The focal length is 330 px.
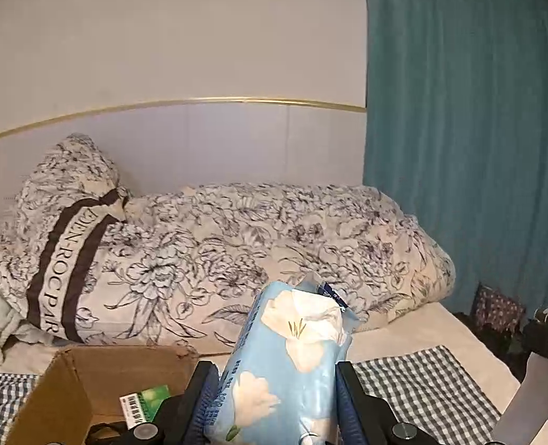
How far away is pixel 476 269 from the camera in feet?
5.432

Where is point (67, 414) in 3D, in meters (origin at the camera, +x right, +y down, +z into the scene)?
(-0.316, 0.270, 0.353)

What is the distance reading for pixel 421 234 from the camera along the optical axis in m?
0.909

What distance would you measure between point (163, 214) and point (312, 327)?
79.7 cm

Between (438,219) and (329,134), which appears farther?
(438,219)

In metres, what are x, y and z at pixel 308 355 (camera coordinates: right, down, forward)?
(0.012, 0.047, 0.108)

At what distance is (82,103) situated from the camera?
116.9cm

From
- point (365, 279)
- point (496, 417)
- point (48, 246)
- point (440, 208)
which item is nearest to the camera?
point (496, 417)

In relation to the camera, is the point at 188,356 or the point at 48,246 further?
the point at 48,246

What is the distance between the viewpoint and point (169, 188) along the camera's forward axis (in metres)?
1.299

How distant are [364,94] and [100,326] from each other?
50.34 inches

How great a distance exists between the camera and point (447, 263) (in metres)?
0.877

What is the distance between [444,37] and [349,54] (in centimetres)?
55.5

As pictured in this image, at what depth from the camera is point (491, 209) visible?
154.7 cm

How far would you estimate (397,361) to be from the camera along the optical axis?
579 millimetres

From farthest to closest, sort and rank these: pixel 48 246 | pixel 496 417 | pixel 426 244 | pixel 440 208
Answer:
pixel 440 208 > pixel 426 244 > pixel 48 246 > pixel 496 417

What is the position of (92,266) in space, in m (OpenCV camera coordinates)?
(-0.367, 0.075, 0.583)

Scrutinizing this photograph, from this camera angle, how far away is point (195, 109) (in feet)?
4.061

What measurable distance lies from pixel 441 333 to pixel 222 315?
0.518 meters

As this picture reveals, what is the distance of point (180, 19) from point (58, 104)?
630mm

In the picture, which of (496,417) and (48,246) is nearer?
(496,417)

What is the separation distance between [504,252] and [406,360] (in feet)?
5.136

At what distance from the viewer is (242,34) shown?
1.180m
